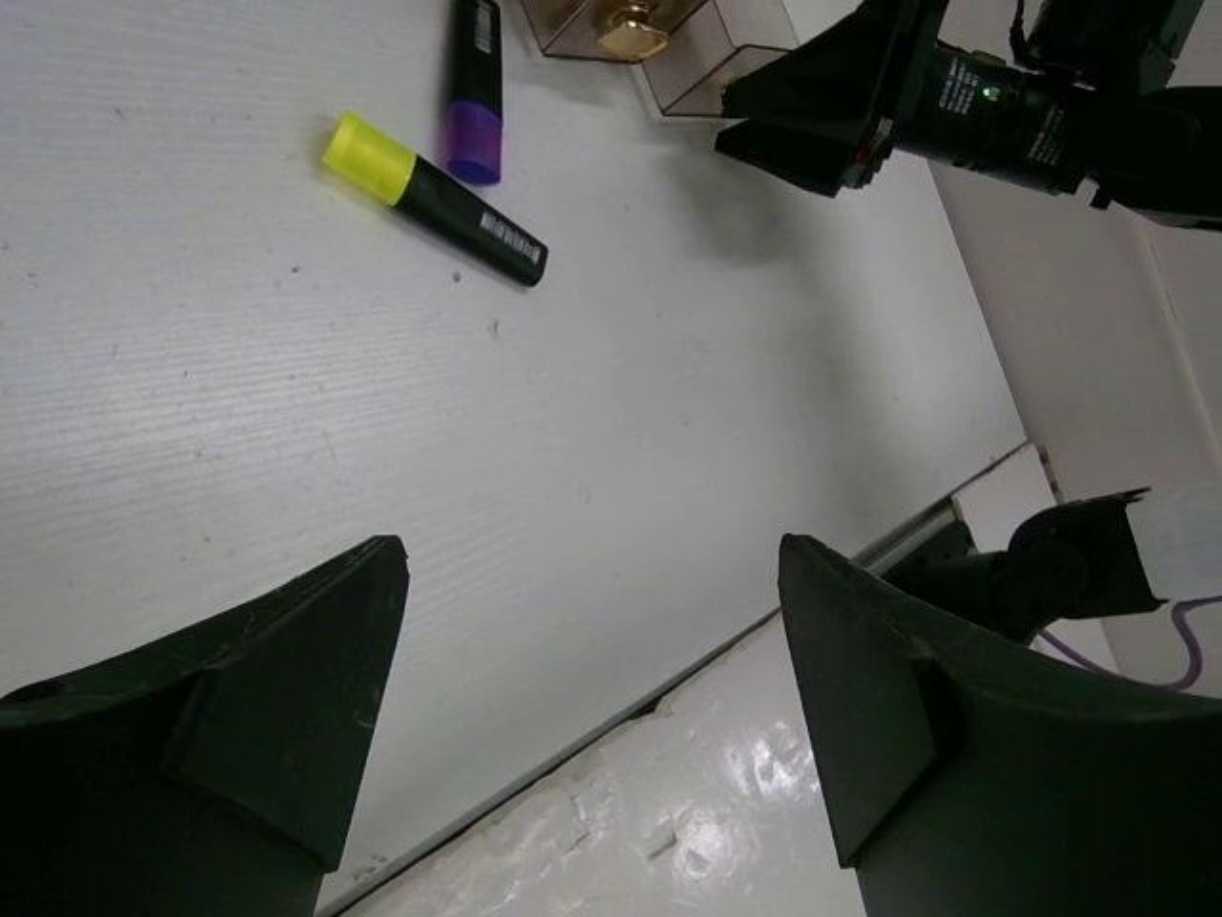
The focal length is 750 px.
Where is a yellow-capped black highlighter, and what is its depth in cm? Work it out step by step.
Position in the image: (363, 153)
Endpoints: (334, 136), (542, 268)
Apparent size = sqrt((542 - 334)^2 + (268 - 136)^2) = 246 px
Actual size ≈ 10.1 cm
Depth = focal length * actual size / apparent size = 750 * 10.1 / 246 = 30.8 cm
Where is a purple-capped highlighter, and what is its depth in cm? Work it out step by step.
Position in the image: (478, 85)
Endpoints: (449, 92), (501, 92)
Apparent size = 501 - 449 = 52 px
Actual size ≈ 2.4 cm
Depth = focal length * actual size / apparent size = 750 * 2.4 / 52 = 34.6 cm
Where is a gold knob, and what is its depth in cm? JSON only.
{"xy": [631, 39], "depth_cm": 39.3}
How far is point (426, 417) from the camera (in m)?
0.304
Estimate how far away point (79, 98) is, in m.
0.247
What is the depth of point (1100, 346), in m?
0.661
